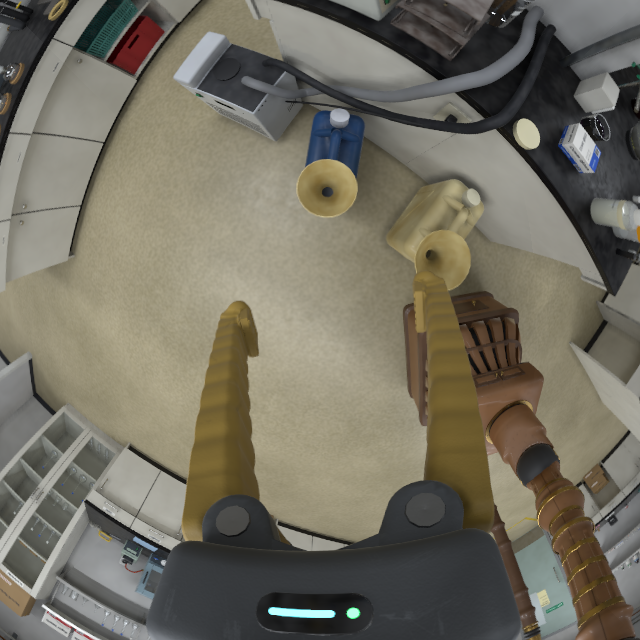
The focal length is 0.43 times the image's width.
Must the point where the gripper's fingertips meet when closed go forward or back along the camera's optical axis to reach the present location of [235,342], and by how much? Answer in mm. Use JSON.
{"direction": "back", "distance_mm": 65}

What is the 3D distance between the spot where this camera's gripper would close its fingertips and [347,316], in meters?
1.198

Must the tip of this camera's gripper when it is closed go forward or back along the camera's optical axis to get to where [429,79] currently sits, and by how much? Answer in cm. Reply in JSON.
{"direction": "forward", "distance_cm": 18.7}

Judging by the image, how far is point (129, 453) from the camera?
1.866m

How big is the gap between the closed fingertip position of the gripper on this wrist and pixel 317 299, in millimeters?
1167

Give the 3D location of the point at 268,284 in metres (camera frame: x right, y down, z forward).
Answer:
(-0.261, -0.180, 1.377)

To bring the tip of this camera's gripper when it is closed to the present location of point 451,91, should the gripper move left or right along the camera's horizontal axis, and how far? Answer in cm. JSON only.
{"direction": "right", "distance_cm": 24.8}

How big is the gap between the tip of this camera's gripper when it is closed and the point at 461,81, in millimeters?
524

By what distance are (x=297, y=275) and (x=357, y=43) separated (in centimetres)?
105.4

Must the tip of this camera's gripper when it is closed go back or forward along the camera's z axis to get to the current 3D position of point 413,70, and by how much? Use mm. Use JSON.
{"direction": "forward", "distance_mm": 187}

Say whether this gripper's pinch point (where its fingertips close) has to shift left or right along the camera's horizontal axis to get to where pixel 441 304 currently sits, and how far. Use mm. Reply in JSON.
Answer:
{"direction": "right", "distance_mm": 65}

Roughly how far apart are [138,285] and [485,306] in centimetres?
188.7

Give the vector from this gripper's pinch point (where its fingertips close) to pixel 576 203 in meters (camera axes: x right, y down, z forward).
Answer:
(0.629, -0.280, 0.198)

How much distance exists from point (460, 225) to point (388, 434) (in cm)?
143.6

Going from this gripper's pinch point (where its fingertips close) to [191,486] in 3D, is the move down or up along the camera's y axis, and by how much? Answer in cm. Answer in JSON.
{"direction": "down", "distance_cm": 6.1}

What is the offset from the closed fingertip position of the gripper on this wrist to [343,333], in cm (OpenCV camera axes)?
(11.4, 8.3, 122.7)

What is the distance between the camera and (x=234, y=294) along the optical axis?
55.25 inches

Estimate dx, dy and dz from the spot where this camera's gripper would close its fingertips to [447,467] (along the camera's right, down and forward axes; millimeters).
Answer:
(23, 50, -173)

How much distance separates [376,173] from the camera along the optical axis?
1.151 meters

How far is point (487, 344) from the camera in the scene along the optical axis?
952 millimetres
